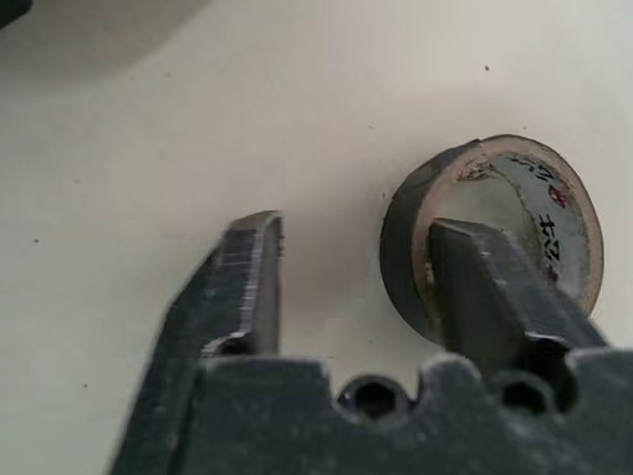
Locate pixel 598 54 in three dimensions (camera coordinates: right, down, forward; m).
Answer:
(0.084, -0.055, 0.142)

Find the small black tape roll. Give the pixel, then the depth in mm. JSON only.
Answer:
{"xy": [406, 231], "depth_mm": 111}

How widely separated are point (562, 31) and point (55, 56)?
5.22 inches

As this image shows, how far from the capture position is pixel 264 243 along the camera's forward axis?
0.315ft

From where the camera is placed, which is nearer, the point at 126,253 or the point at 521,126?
the point at 126,253

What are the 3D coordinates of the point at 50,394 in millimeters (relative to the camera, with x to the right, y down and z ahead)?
(-51, 30, 96)

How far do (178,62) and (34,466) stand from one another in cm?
8.5

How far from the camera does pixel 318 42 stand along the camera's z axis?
0.114 metres

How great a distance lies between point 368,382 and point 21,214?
0.244 feet

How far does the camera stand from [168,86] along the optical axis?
0.337ft

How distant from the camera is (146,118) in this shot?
10.1cm

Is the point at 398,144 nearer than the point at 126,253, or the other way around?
the point at 126,253

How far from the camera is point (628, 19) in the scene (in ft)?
0.481

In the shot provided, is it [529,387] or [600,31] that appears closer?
[529,387]

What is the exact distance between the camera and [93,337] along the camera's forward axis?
0.321 feet

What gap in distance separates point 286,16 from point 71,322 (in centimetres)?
8.1

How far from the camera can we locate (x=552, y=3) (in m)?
0.138

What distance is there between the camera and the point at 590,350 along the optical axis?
6.6 centimetres
